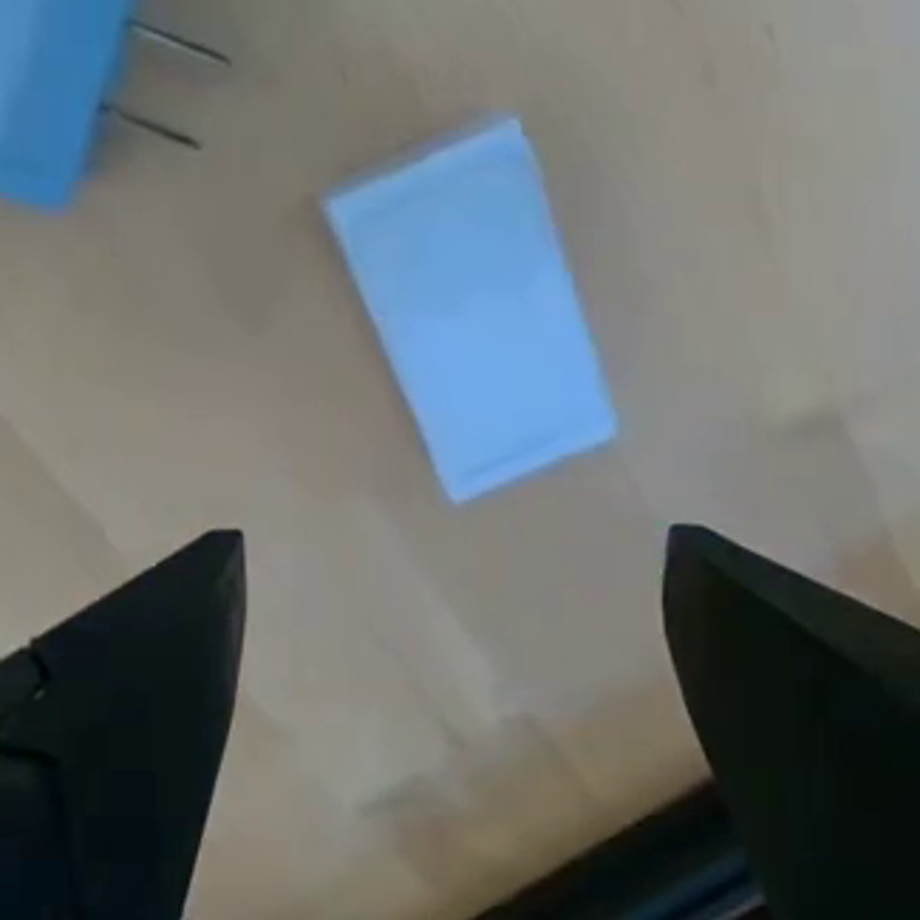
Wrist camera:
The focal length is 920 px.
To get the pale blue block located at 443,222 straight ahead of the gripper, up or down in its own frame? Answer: Up
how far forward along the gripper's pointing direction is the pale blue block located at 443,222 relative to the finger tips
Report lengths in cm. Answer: 5.8 cm
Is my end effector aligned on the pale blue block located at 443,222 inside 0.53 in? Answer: Nope
